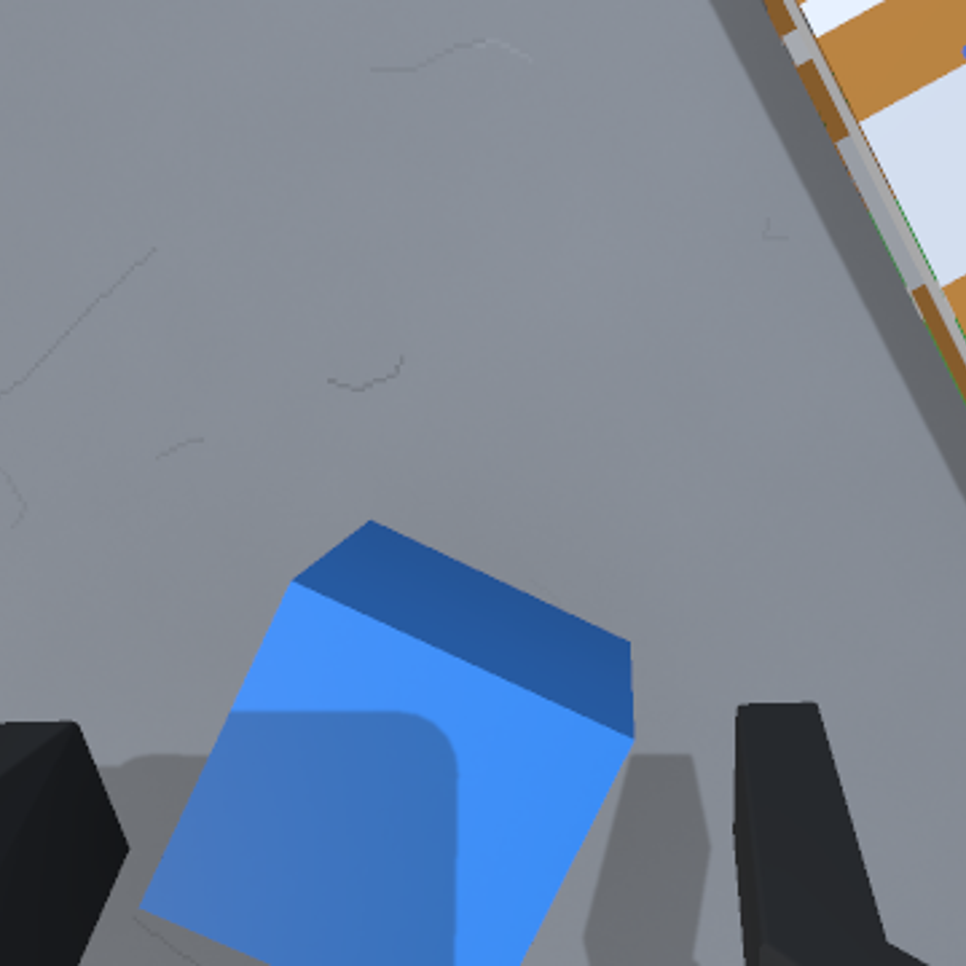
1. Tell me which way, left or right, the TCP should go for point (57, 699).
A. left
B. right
A
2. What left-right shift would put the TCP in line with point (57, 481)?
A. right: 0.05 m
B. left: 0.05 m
B
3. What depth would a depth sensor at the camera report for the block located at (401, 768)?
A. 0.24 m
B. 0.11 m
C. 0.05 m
B
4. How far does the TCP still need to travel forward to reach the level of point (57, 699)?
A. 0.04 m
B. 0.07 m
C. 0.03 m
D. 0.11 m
C
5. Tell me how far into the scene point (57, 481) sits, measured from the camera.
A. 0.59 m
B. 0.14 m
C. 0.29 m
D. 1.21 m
B
